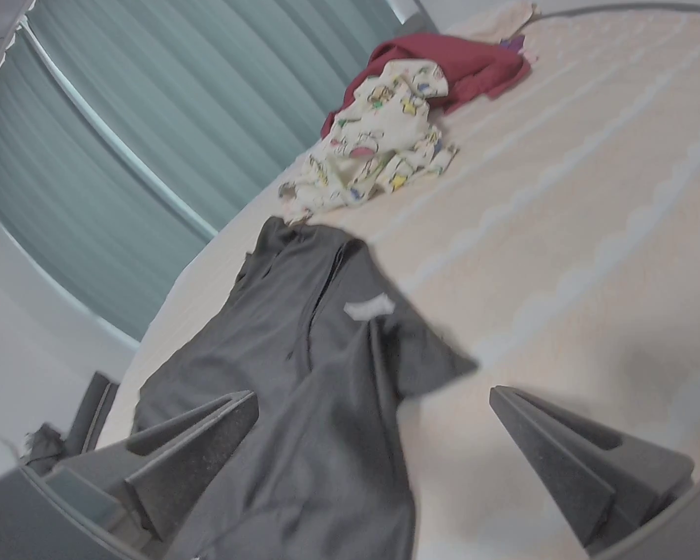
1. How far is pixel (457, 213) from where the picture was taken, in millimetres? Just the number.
190
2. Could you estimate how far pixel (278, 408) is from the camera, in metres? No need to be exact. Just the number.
0.18
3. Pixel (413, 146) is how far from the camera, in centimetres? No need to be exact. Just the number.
25
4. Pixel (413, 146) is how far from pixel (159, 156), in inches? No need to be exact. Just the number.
69
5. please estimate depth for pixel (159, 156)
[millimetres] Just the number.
1283
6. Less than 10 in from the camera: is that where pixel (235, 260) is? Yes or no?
no
